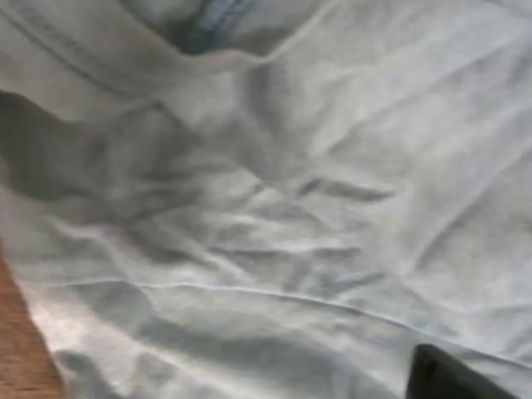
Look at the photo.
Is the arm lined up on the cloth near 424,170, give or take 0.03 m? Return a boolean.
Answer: false
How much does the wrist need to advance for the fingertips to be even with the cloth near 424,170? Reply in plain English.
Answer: Looks like 0.059 m.
